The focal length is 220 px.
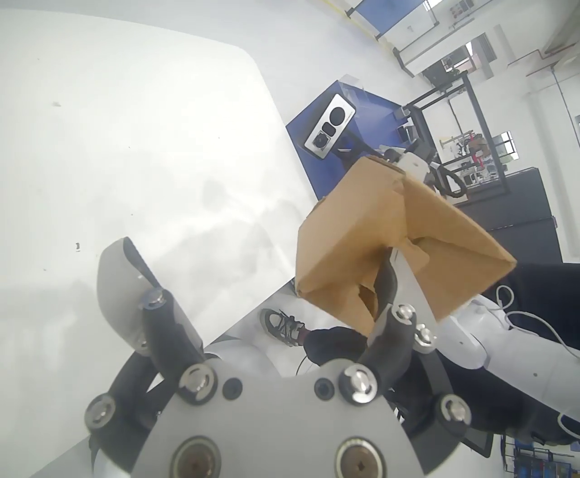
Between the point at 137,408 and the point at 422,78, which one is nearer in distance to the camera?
the point at 137,408

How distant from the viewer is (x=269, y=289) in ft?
1.457

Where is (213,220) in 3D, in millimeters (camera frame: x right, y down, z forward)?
(-126, -34, 398)

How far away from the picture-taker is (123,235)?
0.988 ft

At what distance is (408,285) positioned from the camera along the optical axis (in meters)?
0.096

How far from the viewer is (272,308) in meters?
1.260

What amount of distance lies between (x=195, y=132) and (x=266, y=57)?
1938 millimetres

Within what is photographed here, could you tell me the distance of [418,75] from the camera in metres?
5.410

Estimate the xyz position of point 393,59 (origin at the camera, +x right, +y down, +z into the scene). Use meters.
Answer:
(2.570, -4.128, 4.716)

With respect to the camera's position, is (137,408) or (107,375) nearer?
(137,408)

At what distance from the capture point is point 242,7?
1760 mm

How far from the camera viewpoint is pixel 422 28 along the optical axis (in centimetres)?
410.1

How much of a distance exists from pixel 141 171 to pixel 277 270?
0.307m

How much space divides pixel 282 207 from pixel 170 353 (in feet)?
1.562

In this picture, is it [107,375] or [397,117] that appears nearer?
[107,375]

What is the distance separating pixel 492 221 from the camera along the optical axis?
11.482 feet

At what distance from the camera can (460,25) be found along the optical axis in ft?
12.174

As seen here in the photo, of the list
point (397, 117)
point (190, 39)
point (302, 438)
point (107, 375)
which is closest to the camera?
point (302, 438)

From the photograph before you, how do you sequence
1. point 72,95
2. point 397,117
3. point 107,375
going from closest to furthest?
point 107,375, point 72,95, point 397,117

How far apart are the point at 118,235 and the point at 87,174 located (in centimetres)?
9.5

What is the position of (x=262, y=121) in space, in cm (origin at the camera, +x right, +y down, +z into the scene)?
(-5.0, -30.1, 54.9)

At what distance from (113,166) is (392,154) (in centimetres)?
37.3

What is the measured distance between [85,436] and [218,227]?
0.327 metres
